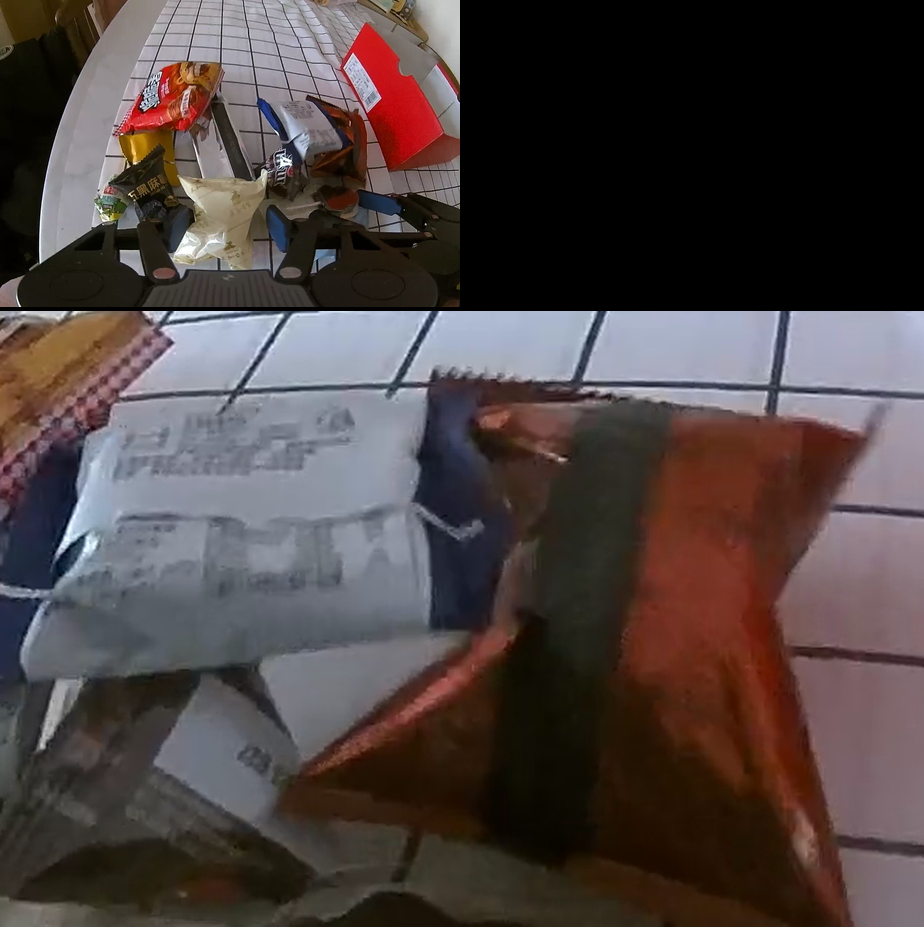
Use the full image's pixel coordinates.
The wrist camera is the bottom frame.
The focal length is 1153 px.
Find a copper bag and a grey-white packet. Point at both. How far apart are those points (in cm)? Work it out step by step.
Copper bag: pixel (627, 693), depth ≈ 15.0 cm
Grey-white packet: pixel (242, 551), depth ≈ 16.2 cm
Difference in the image plane ≈ 5.7 cm
Depth difference = 16.2 - 15.0 = 1.2 cm
Total distance = √(difference in the image plane² + depth difference²) = √(5.7² + 1.2²) = 5.8 cm
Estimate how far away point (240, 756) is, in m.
0.173
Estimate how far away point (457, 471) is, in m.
0.171
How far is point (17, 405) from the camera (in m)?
0.239
